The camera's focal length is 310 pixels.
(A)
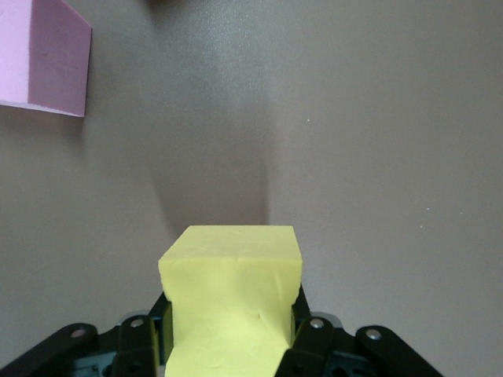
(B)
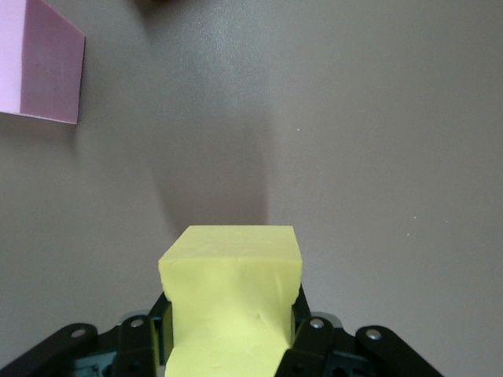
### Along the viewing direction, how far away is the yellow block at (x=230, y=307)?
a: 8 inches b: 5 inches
b

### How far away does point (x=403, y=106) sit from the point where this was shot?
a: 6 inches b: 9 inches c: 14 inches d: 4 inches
b

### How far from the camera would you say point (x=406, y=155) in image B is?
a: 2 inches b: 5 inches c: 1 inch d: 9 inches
d

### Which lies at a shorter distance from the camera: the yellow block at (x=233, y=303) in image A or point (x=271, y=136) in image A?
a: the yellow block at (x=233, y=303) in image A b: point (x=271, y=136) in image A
a

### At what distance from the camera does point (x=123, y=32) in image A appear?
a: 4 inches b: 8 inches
b

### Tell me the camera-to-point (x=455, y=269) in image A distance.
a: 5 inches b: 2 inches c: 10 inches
c

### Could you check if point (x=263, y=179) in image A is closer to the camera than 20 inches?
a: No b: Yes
b

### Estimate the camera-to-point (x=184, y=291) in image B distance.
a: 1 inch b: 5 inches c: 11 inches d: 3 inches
b

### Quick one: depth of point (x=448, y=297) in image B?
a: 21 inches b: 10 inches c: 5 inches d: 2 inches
b

